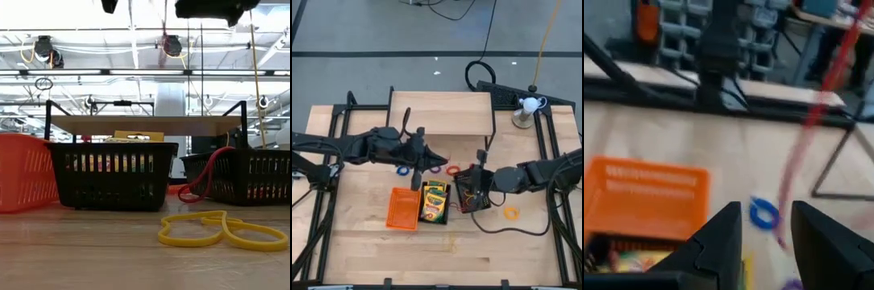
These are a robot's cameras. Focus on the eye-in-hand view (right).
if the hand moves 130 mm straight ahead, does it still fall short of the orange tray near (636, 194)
Yes

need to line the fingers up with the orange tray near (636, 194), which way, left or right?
Left

